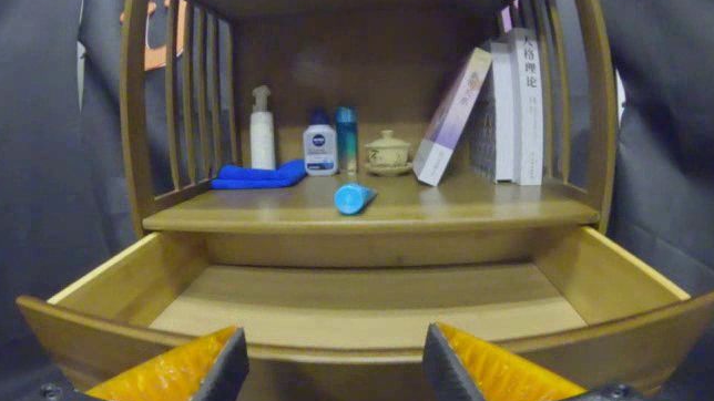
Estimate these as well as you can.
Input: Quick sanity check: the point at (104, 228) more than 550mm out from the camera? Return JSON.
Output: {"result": true}
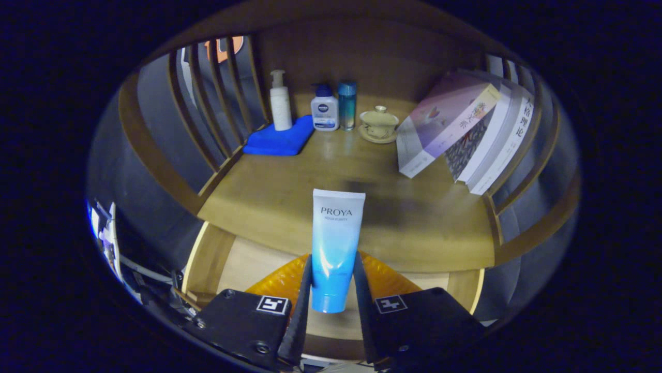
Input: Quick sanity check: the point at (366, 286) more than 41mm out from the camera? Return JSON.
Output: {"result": true}
